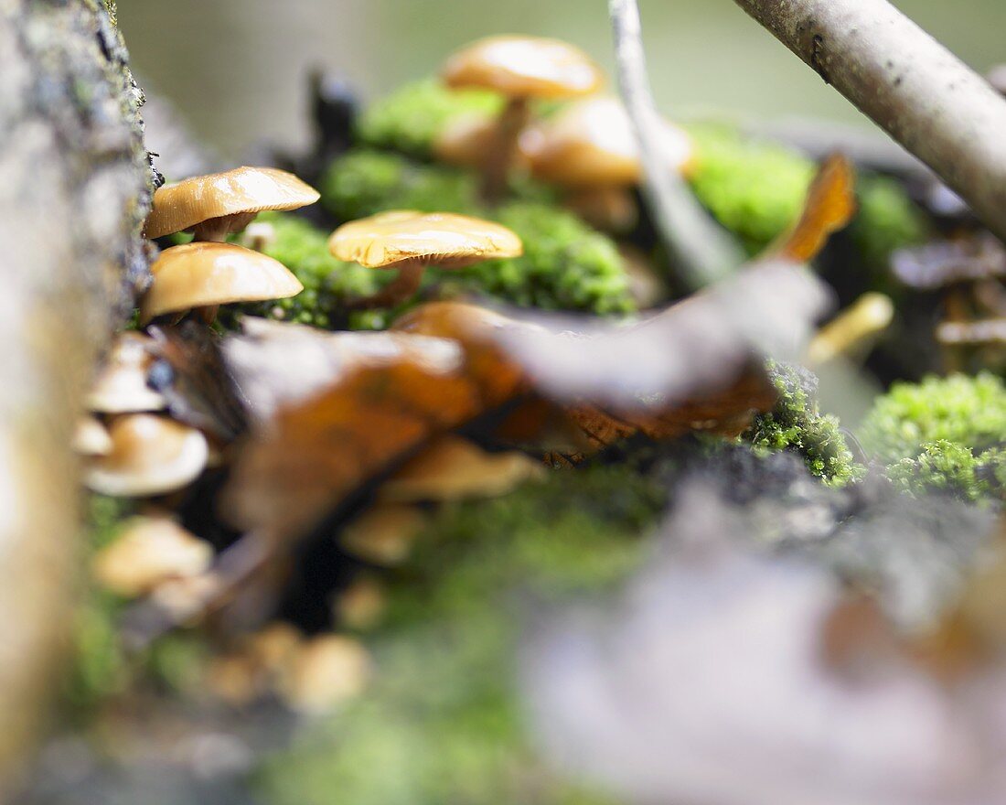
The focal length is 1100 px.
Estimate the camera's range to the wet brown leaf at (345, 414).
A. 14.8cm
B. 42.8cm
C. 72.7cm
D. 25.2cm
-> A. 14.8cm
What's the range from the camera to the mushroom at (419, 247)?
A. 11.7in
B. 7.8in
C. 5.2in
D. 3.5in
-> B. 7.8in
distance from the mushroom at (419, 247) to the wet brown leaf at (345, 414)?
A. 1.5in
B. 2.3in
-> B. 2.3in
